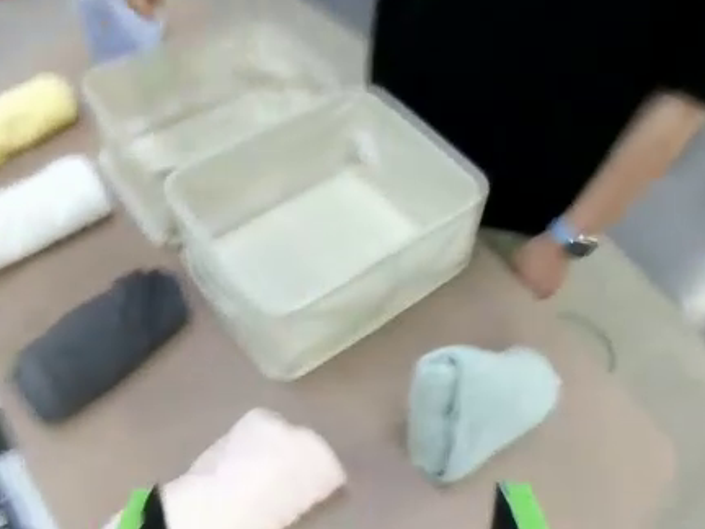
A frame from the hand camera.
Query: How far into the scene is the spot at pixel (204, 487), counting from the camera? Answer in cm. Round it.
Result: 47cm.
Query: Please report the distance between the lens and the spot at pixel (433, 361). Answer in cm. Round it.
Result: 43cm.
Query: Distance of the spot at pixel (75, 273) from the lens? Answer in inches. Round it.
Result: 27in.
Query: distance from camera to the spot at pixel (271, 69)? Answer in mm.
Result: 838mm.
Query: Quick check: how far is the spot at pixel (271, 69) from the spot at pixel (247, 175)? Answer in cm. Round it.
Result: 24cm.
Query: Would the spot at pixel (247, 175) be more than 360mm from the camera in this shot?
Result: Yes.
